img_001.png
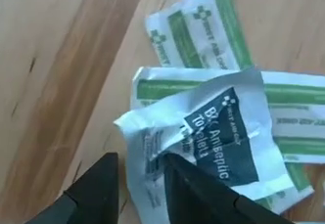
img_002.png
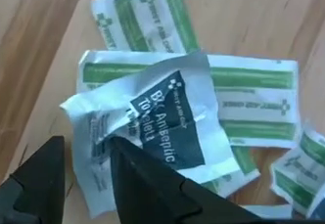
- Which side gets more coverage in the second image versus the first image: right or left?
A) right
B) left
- A
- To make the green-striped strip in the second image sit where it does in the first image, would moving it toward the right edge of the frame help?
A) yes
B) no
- A
